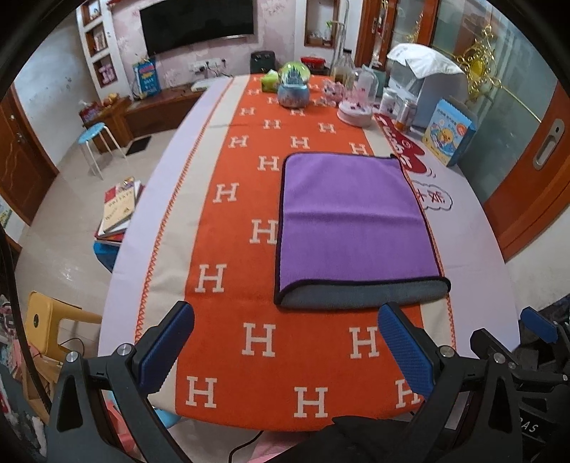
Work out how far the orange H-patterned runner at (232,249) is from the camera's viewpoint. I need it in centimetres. 34.9
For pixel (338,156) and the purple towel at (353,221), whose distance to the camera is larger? pixel (338,156)
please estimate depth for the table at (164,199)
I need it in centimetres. 40.4
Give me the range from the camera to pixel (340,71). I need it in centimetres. 57.5
